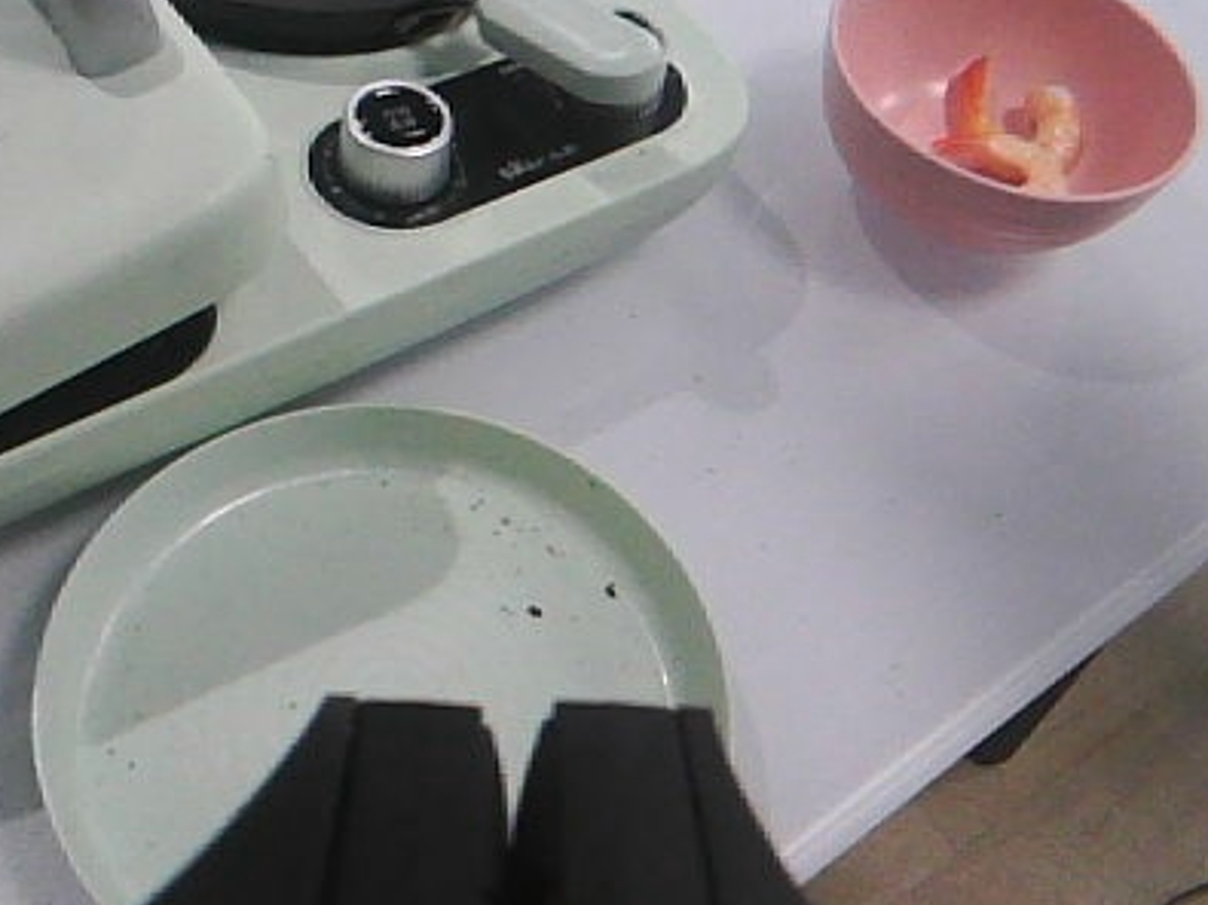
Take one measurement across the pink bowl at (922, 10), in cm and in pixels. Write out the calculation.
Physical size ~ 13.5 cm
Edges: (827, 97), (1197, 97)
Apparent size = 1197 - 827 = 370 px
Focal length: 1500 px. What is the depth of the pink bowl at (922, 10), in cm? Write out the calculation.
Depth = focal length * physical size / apparent size = 1500 * 13.5 / 370 = 54.7 cm
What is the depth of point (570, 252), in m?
0.471
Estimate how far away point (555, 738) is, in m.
0.107
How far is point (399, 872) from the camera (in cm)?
9.2
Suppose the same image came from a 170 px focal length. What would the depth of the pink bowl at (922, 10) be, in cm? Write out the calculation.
Depth = focal length * physical size / apparent size = 170 * 13.5 / 370 = 6.2 cm
